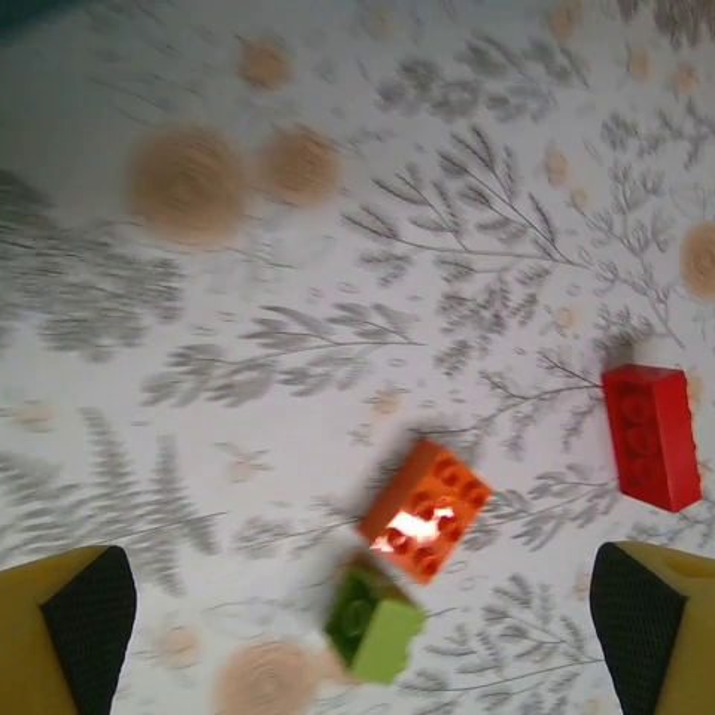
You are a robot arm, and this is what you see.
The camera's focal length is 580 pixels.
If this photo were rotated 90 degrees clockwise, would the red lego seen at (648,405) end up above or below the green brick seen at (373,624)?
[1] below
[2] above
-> 1
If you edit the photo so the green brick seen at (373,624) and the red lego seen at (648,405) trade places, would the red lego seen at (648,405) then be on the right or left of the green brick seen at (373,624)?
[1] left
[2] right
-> 1
